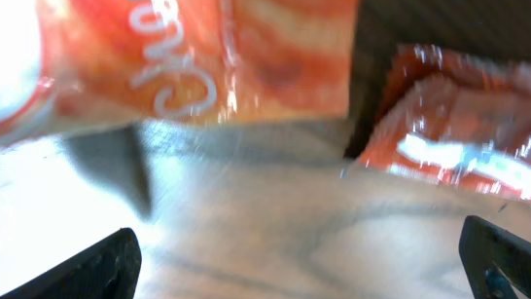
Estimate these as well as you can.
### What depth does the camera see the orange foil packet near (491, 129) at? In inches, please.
about 3.6 inches

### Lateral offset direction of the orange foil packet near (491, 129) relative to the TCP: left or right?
right

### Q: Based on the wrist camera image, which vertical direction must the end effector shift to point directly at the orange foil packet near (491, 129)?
up

